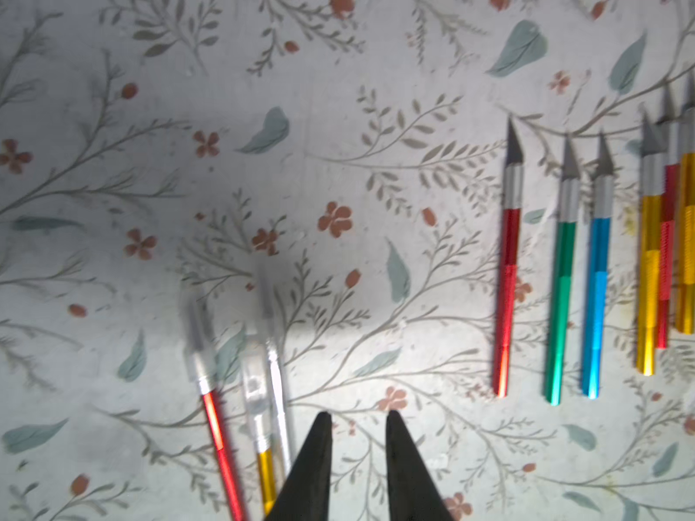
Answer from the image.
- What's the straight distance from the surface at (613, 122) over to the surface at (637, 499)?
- ~21.1cm
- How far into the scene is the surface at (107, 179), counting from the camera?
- ~13.6cm
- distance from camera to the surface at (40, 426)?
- ~14.5cm
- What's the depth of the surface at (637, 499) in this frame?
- ~17.5cm
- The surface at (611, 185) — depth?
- ~14.6cm
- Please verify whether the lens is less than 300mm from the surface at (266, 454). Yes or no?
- yes
